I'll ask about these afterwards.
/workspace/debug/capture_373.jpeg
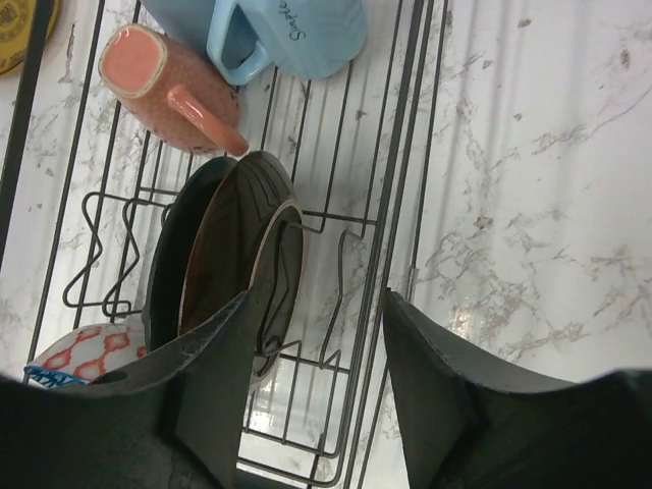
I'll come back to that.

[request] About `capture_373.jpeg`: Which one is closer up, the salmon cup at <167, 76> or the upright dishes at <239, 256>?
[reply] upright dishes
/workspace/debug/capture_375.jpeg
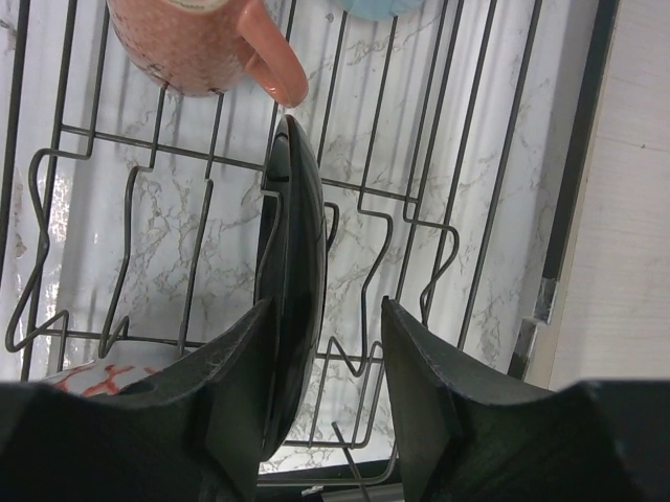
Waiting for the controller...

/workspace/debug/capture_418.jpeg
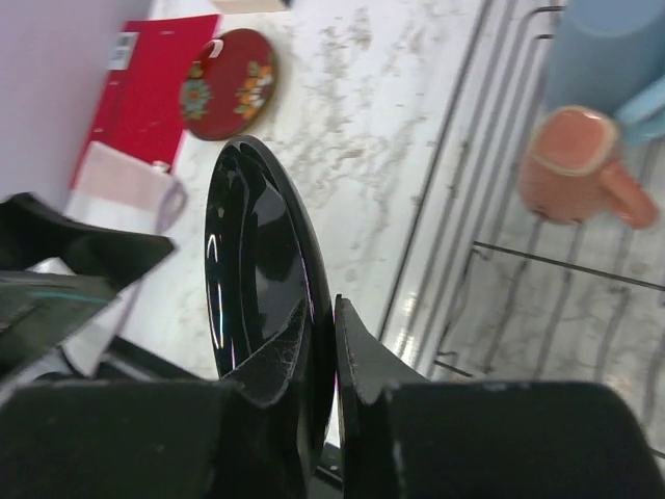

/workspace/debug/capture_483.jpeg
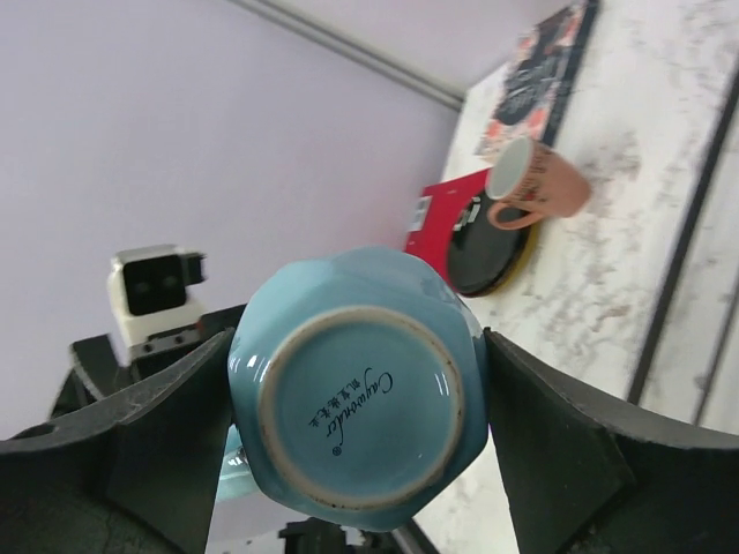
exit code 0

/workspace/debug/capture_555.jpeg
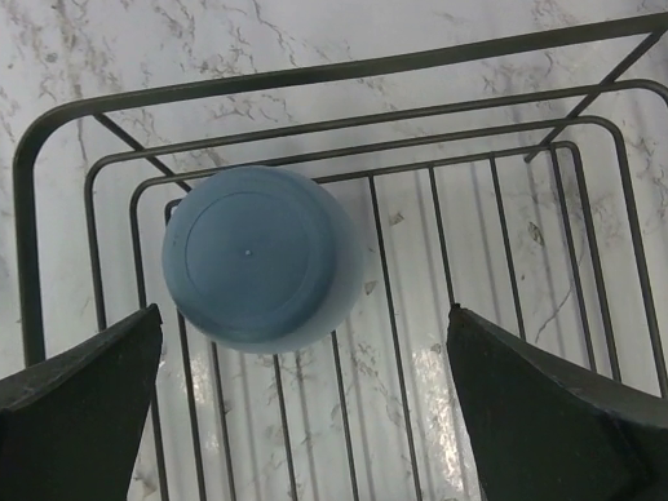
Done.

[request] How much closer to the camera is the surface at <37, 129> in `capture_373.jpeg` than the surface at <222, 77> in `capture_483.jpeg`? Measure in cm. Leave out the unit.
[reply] 39.2
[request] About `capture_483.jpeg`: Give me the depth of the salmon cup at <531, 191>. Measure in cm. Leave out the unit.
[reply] 43.7
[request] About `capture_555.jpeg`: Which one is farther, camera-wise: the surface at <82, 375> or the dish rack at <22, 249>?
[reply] dish rack at <22, 249>
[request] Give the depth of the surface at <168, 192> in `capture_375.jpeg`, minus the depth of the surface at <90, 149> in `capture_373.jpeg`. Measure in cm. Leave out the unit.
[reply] -12.9
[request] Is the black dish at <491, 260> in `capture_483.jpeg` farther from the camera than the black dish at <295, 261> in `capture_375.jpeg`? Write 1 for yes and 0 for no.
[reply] 1
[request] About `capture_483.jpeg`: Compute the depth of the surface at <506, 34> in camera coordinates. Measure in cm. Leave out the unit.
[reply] 69.1
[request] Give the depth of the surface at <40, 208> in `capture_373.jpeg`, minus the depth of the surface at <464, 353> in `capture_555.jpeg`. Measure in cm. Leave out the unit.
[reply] 24.4
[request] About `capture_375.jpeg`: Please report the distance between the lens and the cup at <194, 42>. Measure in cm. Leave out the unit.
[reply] 15.3
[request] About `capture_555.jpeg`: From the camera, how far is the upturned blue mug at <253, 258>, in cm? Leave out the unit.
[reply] 14.6
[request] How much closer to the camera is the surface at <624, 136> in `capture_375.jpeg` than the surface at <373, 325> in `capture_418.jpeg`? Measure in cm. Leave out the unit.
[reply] 15.2
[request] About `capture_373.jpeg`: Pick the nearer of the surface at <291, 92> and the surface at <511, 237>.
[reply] surface at <511, 237>
